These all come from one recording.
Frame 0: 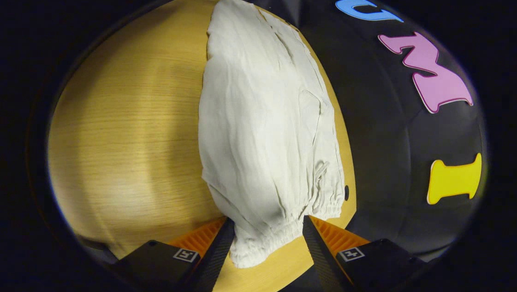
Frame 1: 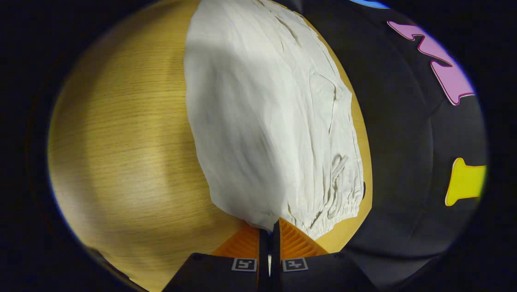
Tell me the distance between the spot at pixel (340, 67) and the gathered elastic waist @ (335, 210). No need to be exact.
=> 51 centimetres
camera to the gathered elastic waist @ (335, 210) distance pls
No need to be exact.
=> 18 centimetres
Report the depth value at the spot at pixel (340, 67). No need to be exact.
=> 39 centimetres
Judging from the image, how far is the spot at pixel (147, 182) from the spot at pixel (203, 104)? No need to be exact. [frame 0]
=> 9 centimetres
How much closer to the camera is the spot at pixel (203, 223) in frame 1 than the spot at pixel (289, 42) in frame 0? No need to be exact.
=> 23 centimetres
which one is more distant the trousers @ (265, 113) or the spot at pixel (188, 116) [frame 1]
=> the trousers @ (265, 113)
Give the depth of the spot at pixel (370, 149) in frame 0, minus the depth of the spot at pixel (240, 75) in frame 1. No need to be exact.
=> 27 centimetres
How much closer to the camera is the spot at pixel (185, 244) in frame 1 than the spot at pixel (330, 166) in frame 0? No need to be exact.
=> 19 centimetres
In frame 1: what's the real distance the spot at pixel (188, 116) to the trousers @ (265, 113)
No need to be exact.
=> 7 centimetres
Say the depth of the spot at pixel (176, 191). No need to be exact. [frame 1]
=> 9 centimetres
